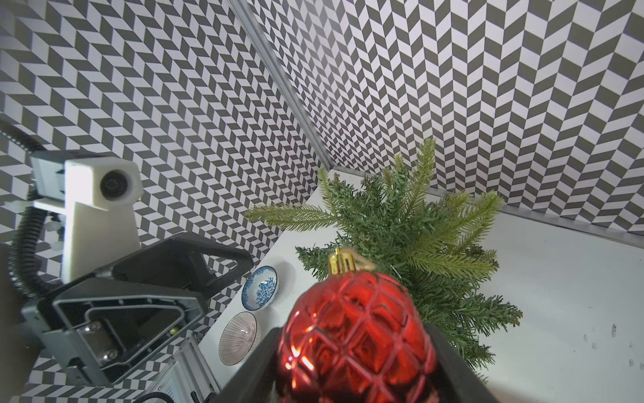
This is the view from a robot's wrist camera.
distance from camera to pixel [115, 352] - 0.149 m
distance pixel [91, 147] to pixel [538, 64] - 0.789 m
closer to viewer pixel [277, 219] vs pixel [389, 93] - pixel [277, 219]
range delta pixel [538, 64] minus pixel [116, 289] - 0.163 m
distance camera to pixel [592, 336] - 0.371 m
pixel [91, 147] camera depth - 0.456 m
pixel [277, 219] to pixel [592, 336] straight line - 0.540 m
